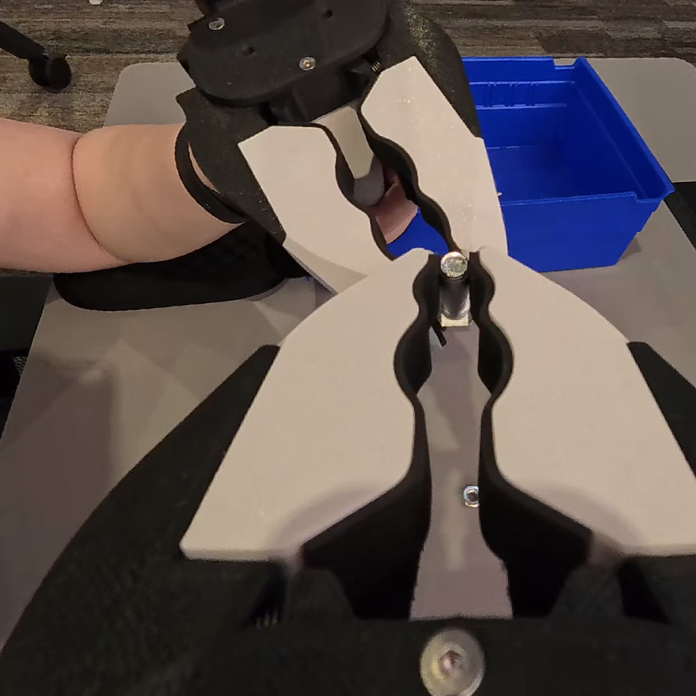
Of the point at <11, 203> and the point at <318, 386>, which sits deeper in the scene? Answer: the point at <11, 203>
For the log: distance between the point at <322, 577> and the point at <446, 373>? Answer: about 36.7 cm
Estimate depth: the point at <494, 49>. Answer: about 207.5 cm
